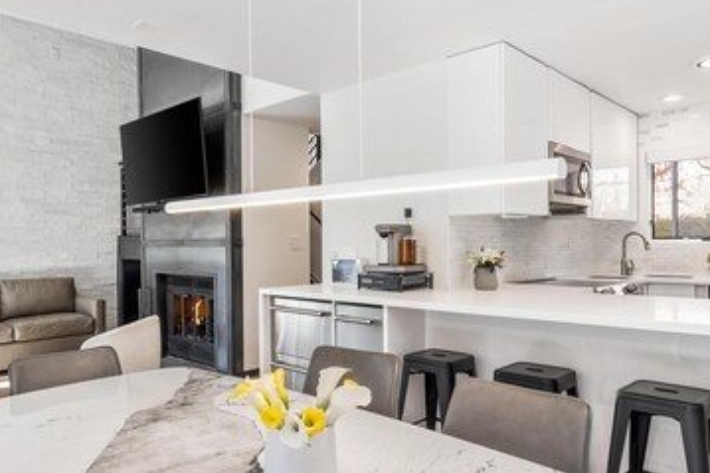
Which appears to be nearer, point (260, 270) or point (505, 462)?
point (505, 462)

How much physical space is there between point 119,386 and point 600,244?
4.71 m

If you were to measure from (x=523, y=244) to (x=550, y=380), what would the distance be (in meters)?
1.94

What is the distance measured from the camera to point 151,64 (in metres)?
6.39

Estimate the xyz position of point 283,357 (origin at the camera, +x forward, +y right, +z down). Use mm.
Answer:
(3712, -477, 800)

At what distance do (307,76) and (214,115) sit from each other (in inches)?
59.2

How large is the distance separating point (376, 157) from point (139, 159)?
273 cm

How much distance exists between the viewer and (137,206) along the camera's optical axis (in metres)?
5.99

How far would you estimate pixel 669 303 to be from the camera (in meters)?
2.83

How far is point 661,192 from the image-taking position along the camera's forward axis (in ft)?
18.3

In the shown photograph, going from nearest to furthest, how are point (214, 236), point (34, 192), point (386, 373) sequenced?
1. point (386, 373)
2. point (214, 236)
3. point (34, 192)

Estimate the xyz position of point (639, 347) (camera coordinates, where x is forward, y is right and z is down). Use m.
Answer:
(2.60, 1.26, 0.50)

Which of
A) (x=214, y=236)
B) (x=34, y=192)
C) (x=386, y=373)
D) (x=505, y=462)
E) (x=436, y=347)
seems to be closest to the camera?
(x=505, y=462)

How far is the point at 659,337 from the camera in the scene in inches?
100.0

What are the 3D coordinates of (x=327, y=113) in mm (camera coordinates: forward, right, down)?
(4619, -235, -974)

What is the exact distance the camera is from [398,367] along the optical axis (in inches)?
81.6

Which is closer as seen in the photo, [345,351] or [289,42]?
[345,351]

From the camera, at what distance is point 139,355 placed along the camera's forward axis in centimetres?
344

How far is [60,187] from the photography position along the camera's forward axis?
20.7 feet

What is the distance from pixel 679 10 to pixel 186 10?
8.51ft

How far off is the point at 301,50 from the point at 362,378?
7.52 feet

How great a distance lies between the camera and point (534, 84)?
3.86 meters
